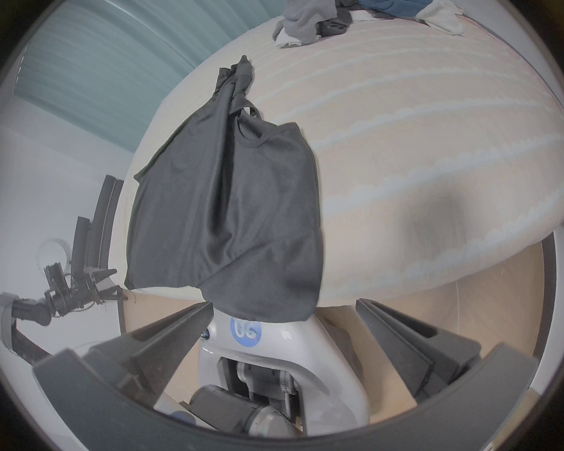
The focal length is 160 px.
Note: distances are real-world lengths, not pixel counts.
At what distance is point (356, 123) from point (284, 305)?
8.02 inches

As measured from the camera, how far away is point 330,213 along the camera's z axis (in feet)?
0.456

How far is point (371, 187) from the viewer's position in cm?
12.7

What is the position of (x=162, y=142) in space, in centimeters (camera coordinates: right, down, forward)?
(-42.3, -29.4, 42.8)

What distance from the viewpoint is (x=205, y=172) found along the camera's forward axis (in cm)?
21.8

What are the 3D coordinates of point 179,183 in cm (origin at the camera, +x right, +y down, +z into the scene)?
(-19.8, -8.2, 26.4)

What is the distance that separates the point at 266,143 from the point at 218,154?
0.252 feet

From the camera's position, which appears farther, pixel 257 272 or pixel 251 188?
pixel 251 188

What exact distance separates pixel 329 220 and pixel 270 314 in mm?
107

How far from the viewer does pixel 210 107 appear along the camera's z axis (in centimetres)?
29.4

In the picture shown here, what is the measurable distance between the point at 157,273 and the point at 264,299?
24.6 cm

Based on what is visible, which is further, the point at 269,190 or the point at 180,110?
the point at 180,110

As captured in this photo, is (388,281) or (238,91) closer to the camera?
(388,281)

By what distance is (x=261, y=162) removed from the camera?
0.186 m

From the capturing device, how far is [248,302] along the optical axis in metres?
0.147

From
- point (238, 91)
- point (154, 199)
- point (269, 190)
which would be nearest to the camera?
point (269, 190)

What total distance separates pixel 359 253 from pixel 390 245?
2.6 centimetres

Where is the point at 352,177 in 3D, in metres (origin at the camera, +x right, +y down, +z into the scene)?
(0.066, -0.045, 0.136)

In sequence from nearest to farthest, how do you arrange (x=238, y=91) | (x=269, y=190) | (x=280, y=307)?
(x=280, y=307) < (x=269, y=190) < (x=238, y=91)

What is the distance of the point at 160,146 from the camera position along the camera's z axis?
0.428 metres

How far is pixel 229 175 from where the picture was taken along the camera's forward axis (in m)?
0.204

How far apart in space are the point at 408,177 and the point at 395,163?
0.018 metres

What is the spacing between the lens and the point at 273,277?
149 mm
